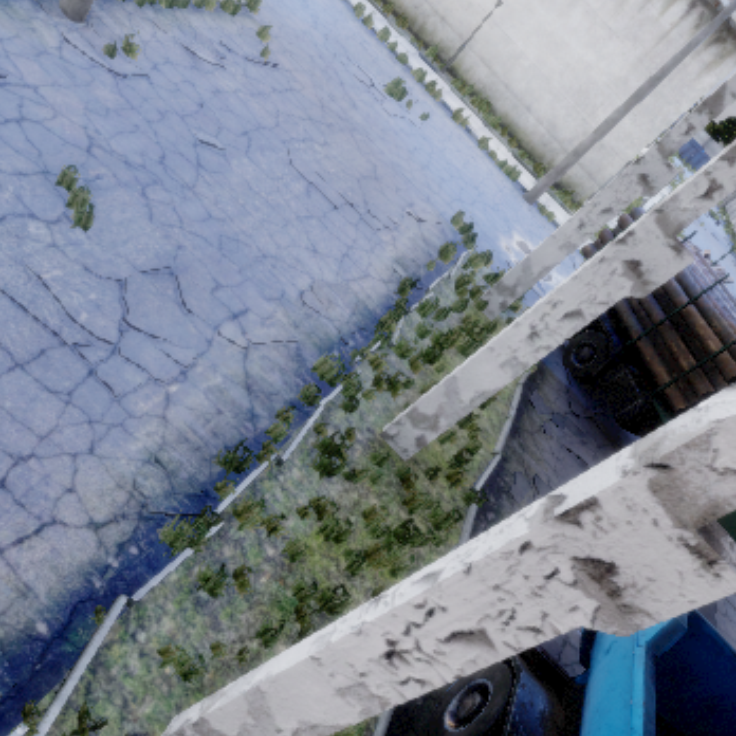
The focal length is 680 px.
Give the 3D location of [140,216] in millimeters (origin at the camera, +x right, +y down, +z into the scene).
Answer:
(-3420, -2228, 10028)

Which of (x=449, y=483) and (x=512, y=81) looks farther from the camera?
(x=512, y=81)

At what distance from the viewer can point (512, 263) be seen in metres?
20.5

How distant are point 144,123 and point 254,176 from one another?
2310 mm

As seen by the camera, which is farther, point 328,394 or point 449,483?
point 449,483

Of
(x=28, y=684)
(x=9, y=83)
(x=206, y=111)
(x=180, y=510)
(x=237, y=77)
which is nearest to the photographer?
(x=28, y=684)

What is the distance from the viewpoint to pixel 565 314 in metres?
9.13

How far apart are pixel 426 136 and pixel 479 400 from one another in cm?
1505

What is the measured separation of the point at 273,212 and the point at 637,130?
2169 cm

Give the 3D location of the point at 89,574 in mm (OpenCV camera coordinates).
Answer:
(-2691, 1994, 6184)

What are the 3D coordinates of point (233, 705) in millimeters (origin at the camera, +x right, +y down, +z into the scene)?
(-1051, 2629, 5004)

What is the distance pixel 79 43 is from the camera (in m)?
12.0

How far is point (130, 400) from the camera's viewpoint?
783cm

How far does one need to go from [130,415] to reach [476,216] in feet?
51.1

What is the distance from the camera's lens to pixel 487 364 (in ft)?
32.0

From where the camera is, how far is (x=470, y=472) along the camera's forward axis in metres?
12.0

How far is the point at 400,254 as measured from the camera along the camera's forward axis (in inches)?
618

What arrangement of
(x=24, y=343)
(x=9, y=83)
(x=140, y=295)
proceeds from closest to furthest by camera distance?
(x=24, y=343), (x=140, y=295), (x=9, y=83)

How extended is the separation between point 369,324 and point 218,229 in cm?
322

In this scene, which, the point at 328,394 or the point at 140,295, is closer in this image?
the point at 140,295

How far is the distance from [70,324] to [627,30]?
27322mm

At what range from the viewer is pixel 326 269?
42.6 ft

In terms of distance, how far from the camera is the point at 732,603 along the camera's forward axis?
52.6 feet
